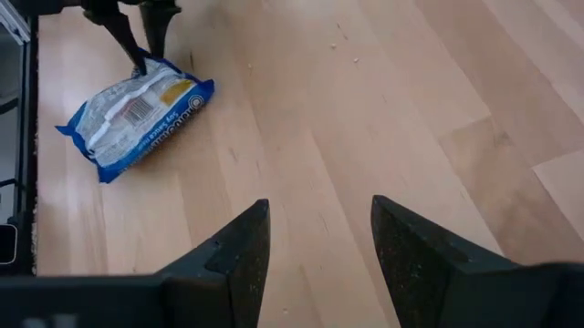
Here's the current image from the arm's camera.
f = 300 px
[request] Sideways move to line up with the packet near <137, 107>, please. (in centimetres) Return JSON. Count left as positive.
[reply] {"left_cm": 17}
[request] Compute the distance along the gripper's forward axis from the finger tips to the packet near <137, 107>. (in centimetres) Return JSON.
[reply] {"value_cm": 21}
